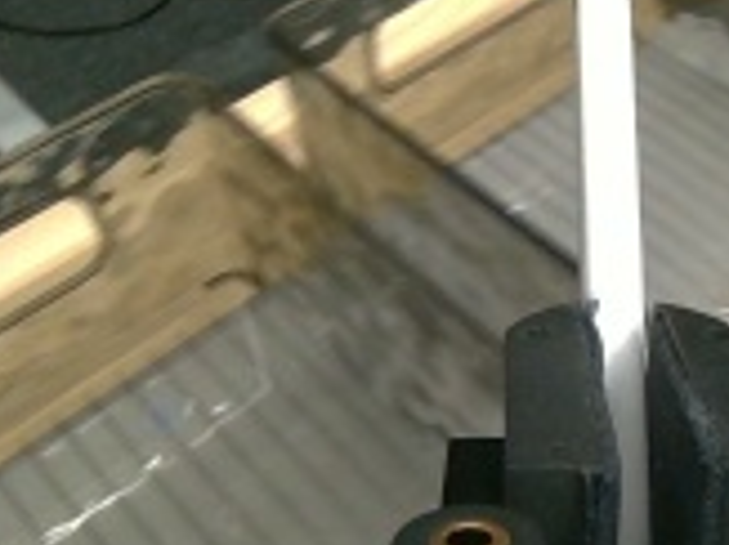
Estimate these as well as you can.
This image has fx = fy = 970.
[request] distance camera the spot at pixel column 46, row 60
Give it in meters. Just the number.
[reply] 1.463
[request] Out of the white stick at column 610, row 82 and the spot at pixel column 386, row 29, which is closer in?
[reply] white stick at column 610, row 82
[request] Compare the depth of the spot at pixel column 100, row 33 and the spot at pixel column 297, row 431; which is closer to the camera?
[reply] spot at pixel column 297, row 431
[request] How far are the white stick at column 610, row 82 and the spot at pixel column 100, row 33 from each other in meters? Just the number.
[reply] 1.464
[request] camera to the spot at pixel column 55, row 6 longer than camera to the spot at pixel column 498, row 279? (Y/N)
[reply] Y
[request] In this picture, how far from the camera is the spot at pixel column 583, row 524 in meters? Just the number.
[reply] 0.075
